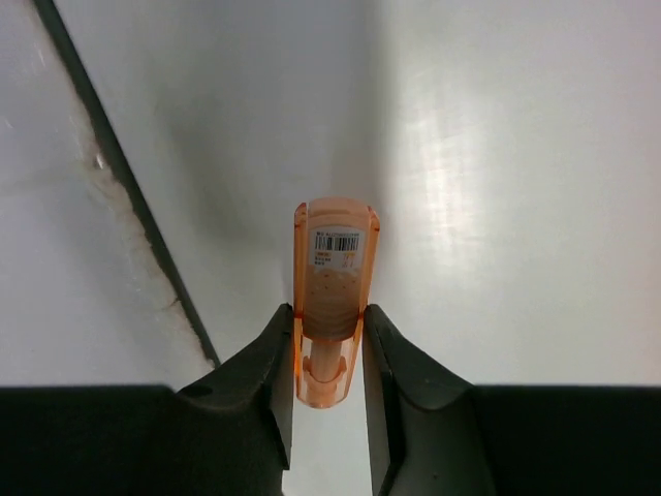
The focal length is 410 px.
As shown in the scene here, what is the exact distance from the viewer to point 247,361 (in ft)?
0.300

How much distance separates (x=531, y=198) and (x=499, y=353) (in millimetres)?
77

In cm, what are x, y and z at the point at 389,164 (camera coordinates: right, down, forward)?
(1.9, -3.3, 15.3)

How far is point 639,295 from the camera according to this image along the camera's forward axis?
0.565 ft

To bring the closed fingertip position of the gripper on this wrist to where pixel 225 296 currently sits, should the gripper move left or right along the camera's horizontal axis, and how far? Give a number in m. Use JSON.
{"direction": "left", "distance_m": 0.048}

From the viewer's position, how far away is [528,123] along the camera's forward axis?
14.3 cm

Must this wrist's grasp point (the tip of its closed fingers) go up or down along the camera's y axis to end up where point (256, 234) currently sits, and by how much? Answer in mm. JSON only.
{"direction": "up", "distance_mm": 29}

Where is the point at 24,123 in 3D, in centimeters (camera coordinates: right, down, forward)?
(-11.5, -4.8, 14.8)

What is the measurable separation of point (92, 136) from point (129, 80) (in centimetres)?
2.7

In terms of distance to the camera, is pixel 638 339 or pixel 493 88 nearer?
pixel 493 88

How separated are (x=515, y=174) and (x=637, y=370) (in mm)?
121

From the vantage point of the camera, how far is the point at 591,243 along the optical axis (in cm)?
16.2

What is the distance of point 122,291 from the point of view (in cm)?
18.0

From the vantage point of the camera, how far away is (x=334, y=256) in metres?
0.128

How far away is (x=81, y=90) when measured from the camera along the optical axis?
0.478ft

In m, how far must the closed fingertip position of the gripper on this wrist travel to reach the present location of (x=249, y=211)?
0.053

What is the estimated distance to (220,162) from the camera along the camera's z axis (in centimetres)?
15.5

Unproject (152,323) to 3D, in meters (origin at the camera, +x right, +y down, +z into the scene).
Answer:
(-0.086, 0.033, 0.187)

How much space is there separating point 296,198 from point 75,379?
154mm

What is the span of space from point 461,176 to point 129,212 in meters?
0.132

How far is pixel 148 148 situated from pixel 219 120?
1.22 inches

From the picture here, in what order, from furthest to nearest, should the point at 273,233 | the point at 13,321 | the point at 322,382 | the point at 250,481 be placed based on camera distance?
the point at 13,321, the point at 273,233, the point at 322,382, the point at 250,481

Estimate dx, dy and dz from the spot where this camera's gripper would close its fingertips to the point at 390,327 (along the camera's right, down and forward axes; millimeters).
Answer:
(18, 0, -32)

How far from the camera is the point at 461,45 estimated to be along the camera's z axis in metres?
0.133

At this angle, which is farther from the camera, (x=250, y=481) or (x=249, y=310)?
(x=249, y=310)

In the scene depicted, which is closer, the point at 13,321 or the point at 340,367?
the point at 340,367

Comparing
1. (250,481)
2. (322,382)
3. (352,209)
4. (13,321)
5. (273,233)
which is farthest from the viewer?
(13,321)
